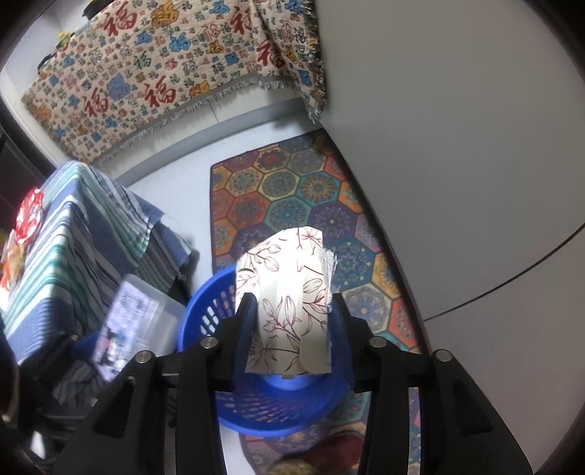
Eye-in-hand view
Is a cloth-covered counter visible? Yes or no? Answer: Yes.
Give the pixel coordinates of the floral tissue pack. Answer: column 289, row 303
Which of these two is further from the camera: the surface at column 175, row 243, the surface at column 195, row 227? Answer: The surface at column 195, row 227.
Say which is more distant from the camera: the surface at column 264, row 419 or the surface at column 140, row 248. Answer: The surface at column 140, row 248.
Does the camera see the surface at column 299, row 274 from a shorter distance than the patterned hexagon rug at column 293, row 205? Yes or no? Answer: Yes.
